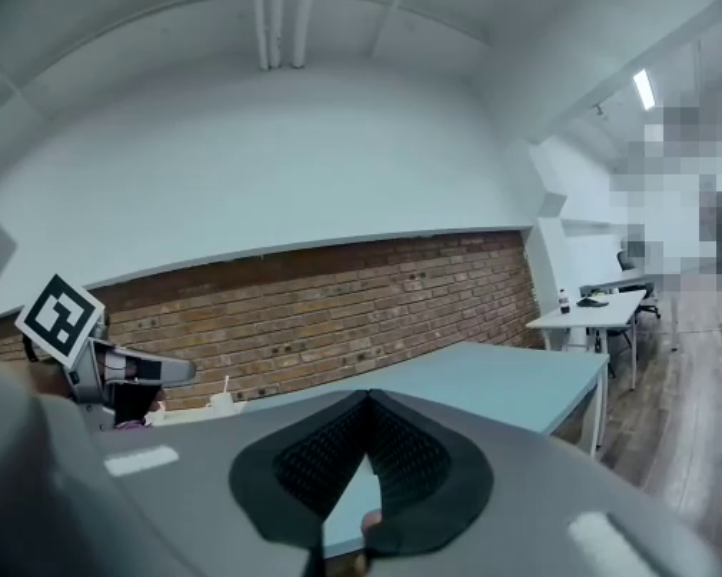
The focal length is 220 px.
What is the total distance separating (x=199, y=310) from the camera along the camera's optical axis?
2.891 feet

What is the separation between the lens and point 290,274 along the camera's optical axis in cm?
100.9

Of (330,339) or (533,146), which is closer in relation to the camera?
(330,339)

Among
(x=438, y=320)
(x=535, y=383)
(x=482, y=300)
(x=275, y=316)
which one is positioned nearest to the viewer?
(x=535, y=383)

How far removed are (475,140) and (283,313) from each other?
5.694ft

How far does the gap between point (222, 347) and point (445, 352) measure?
1.077 meters

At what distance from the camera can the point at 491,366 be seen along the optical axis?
0.698 metres

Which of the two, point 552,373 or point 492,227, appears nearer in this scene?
point 552,373

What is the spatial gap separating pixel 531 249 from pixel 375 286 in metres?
1.256

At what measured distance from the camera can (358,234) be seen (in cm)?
97.8

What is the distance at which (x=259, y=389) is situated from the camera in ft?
2.932

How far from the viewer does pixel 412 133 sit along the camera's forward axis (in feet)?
3.805

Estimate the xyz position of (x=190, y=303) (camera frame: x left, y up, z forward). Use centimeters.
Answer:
(80.1, -7.1, 87.5)

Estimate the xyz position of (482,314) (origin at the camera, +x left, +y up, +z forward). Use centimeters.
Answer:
(-75.1, -16.5, 122.8)

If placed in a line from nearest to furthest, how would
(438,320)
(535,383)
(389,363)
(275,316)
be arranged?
(535,383)
(275,316)
(389,363)
(438,320)

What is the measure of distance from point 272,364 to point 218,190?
84.7 centimetres

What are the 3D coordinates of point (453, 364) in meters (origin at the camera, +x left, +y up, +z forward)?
(-0.385, -0.319, 0.830)

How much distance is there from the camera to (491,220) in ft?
3.923

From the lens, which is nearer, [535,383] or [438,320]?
[535,383]

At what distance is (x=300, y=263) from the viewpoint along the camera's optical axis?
3.372 ft

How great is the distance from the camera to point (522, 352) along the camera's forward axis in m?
0.723

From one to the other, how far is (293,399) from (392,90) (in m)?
1.959

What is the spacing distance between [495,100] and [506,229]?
3.898 feet
